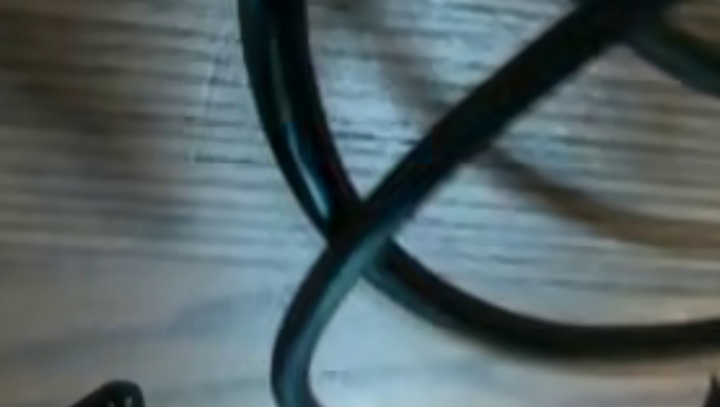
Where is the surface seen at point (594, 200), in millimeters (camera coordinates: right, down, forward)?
(30, 0, 106)

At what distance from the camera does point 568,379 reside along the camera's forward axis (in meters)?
0.133

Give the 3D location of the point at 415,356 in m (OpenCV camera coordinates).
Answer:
(0.009, 0.023, 0.128)

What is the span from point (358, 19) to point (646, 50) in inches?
1.24

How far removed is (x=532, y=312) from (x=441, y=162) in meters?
0.035

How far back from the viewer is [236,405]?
13.6 centimetres

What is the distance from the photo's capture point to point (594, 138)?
0.325ft

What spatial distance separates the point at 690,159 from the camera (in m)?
0.101

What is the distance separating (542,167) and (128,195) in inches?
2.00

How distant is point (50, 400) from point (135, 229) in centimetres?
4.1

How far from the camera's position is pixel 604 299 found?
12.0 cm

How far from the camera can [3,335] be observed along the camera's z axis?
12.4cm

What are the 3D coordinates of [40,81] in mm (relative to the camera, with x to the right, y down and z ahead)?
(-35, -13, 94)

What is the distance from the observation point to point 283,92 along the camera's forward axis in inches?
3.64

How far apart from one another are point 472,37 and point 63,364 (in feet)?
0.260

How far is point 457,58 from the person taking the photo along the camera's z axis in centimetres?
9.1

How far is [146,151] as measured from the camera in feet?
0.331
